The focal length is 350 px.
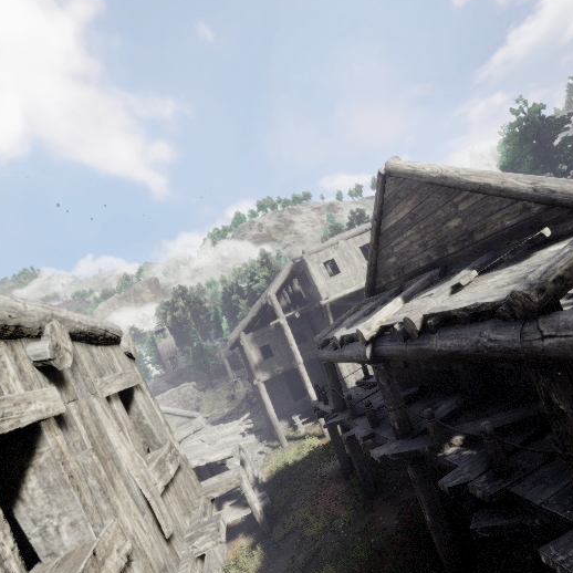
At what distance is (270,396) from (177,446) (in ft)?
65.9

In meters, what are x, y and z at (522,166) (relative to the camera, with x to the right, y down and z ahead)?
(19.13, -9.60, 29.02)

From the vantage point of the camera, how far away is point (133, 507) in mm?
3076

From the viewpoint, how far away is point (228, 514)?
14.4m

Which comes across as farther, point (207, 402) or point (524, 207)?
point (207, 402)

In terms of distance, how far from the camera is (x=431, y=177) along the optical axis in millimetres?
7807

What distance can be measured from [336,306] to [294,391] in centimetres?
942

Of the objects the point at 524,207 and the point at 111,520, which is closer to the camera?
the point at 111,520

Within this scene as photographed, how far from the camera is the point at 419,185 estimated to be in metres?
8.33

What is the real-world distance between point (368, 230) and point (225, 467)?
1636 cm

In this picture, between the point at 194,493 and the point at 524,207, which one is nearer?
the point at 194,493

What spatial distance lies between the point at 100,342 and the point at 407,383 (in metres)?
9.60

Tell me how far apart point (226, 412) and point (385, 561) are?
27446 millimetres

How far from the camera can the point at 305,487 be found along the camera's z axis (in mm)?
15701

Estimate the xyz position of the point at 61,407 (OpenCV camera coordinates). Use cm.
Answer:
(-174, 95, 272)

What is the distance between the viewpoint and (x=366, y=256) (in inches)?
889

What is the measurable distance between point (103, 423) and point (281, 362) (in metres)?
20.0

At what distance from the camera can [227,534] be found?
51.8ft

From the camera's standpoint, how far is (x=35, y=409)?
94.4 inches

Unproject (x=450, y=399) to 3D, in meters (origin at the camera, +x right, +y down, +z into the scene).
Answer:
(3.99, 2.77, 8.32)

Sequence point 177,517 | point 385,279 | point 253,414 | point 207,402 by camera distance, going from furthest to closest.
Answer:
1. point 207,402
2. point 253,414
3. point 385,279
4. point 177,517

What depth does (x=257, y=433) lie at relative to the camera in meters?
26.5

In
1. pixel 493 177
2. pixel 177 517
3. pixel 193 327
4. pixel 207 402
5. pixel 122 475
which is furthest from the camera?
pixel 193 327
